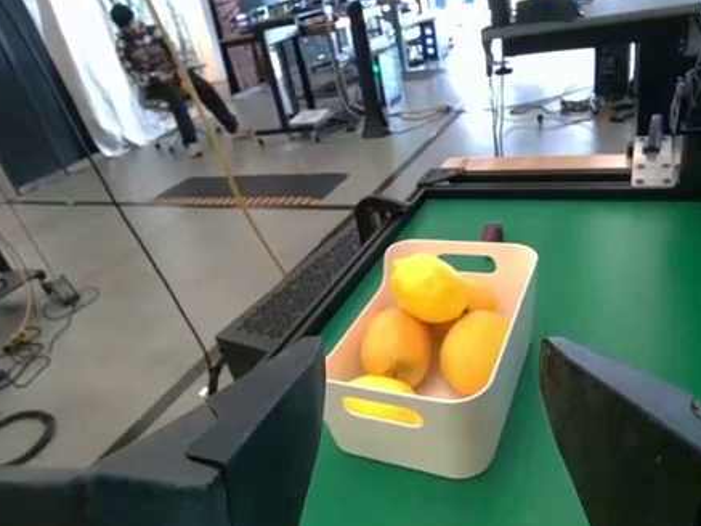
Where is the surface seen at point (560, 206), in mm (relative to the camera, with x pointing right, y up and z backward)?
(274, 74, -660)

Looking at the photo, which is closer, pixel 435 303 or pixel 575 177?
pixel 435 303

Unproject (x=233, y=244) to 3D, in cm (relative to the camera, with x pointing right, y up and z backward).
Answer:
(-62.2, 9.8, -284.8)

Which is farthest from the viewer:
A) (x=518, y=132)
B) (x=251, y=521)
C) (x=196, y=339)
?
(x=518, y=132)

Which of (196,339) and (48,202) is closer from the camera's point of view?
(196,339)

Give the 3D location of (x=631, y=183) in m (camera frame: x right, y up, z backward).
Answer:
(0.357, 0.101, -0.637)

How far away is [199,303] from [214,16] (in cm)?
327.2

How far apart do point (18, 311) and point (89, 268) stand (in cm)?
42.3

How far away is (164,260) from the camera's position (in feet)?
9.37

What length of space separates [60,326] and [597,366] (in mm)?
2829

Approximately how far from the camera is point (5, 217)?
416.9 cm

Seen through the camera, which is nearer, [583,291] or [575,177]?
[583,291]

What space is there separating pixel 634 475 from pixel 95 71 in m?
5.58

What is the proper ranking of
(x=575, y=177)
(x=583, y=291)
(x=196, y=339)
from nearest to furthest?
(x=583, y=291) → (x=575, y=177) → (x=196, y=339)

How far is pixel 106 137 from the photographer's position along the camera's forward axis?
5040 mm

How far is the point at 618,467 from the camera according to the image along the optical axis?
2.98 inches

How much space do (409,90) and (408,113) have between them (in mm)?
753

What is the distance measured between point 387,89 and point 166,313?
2.90 metres

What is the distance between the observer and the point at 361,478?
365 mm

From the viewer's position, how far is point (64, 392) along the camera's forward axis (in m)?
2.05

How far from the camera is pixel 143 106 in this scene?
200.47 inches

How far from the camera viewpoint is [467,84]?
15.236ft

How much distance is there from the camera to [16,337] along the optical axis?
2.47m
